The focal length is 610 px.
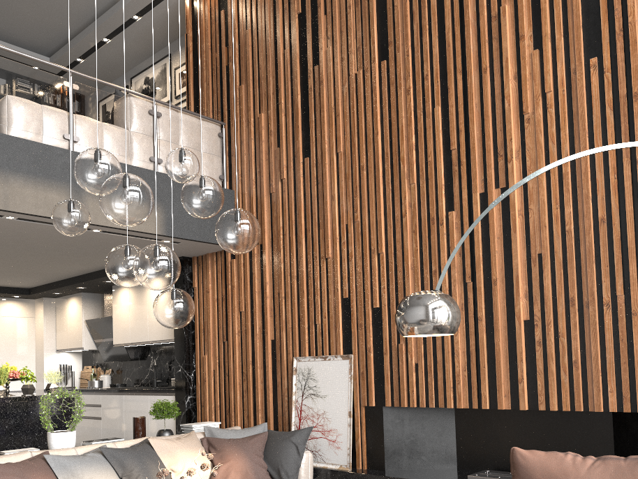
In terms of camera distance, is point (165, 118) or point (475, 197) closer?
point (475, 197)

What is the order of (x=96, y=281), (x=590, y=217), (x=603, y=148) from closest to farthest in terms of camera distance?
(x=603, y=148) < (x=590, y=217) < (x=96, y=281)

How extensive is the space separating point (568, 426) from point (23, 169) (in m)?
4.67

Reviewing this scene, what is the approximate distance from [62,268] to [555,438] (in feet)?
19.3

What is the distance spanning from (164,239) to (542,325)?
3.65m

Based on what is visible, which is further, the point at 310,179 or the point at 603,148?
the point at 310,179

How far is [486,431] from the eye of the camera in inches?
189

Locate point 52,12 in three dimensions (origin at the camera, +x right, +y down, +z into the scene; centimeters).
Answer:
(-339, -283, 835)

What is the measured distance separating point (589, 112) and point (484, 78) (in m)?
0.86

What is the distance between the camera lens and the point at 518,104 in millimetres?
4580

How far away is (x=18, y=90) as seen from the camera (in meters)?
5.21

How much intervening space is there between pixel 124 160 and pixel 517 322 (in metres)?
3.80

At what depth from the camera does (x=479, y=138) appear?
4754mm

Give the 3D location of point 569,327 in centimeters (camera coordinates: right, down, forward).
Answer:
(169, 59, 406)

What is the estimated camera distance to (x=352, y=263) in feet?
17.7

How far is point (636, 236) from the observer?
388 centimetres

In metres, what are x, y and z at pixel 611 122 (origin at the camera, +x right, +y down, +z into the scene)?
(1.89, -0.74, 4.09)

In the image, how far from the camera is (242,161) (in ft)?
21.6

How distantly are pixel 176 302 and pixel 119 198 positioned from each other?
0.91 m

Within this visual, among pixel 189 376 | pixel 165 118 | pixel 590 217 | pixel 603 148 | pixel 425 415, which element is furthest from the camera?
pixel 189 376

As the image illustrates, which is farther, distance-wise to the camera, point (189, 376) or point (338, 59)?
point (189, 376)

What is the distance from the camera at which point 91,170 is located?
116 inches

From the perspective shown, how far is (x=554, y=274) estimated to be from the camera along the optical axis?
4.20 m
